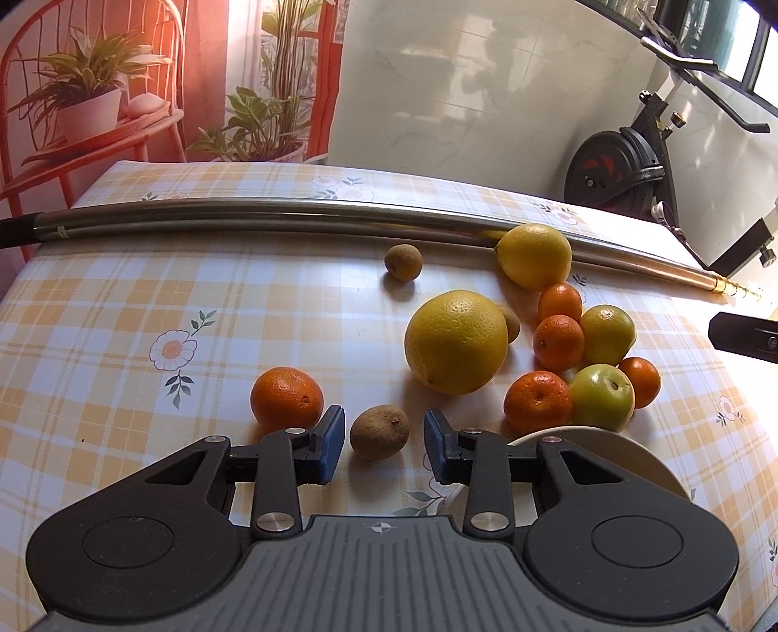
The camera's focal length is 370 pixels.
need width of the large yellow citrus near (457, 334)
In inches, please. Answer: I'd say 2.2 inches.
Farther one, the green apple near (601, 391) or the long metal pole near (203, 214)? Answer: Probably the long metal pole.
